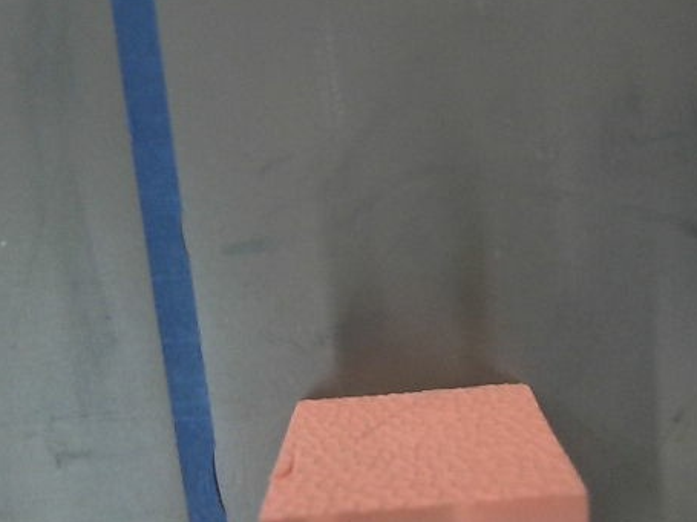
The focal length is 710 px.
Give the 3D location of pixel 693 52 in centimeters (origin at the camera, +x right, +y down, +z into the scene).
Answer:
(8.1, -4.9, 16.5)

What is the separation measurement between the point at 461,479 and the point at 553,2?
0.110 meters

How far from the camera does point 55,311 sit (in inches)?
7.22

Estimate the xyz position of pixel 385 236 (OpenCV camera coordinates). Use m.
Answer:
(0.009, -0.006, 0.175)

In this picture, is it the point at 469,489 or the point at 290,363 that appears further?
the point at 290,363

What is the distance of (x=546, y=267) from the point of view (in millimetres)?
174

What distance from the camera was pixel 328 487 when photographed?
13.2cm

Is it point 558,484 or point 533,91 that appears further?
point 533,91

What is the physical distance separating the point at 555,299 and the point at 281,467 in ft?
0.262

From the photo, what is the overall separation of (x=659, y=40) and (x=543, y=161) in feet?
0.125

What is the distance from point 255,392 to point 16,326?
0.062 metres

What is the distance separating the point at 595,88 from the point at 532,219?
3.4 centimetres

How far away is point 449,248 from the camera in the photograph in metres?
0.175

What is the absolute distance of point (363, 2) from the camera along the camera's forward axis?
0.550 feet

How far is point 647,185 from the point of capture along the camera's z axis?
170mm

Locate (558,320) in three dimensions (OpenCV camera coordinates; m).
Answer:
(0.053, 0.015, 0.176)

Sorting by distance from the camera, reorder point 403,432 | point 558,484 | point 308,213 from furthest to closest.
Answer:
point 308,213
point 403,432
point 558,484

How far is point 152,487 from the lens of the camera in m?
0.189

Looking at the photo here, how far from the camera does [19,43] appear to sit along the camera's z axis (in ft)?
0.571

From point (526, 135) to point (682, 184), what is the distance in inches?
1.57

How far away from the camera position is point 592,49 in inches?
6.53

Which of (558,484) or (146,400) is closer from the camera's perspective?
(558,484)

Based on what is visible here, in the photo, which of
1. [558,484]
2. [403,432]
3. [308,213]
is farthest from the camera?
[308,213]
